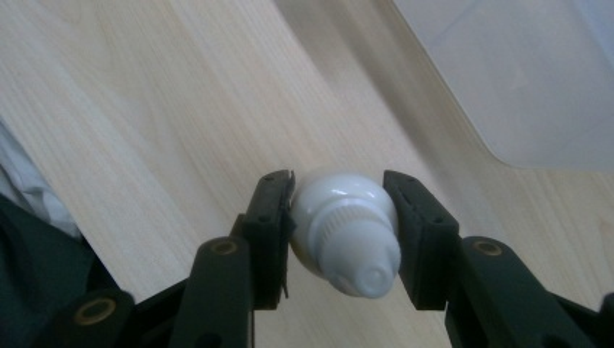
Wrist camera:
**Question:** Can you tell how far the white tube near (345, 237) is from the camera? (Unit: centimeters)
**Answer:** 7.1 cm

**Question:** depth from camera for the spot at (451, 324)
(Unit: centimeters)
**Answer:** 7.1 cm

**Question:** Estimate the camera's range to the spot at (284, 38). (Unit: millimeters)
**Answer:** 175 mm

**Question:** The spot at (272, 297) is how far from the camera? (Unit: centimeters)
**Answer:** 7.7 cm

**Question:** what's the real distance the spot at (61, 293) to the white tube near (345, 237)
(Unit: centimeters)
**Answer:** 26.5 cm

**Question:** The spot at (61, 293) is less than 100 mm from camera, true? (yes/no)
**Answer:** No

